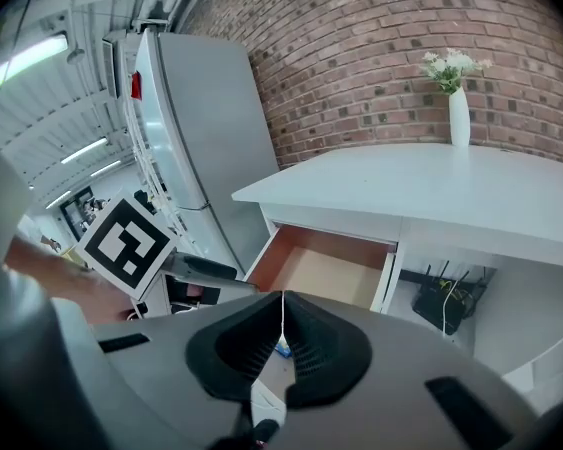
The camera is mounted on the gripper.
**Question:** Could you estimate how far pixel (271, 199) is from the camera? A rough figure will do. Spell it out.
**Answer:** Two hundred forty-eight millimetres

**Question:** Work out how far the drawer at (324, 268) is from the camera's viewpoint. A rough figure will do. Spell it out.
**Answer:** Three hundred eighty-four millimetres

**Question:** need distance pixel (196, 150) to the drawer at (324, 268)
A rough figure will do. Spell it out.
**Answer:** Six hundred forty-three millimetres

**Question:** I'm trying to figure out if pixel (224, 175) or pixel (196, 150) is closer to the camera. Which?
**Answer:** Pixel (196, 150)

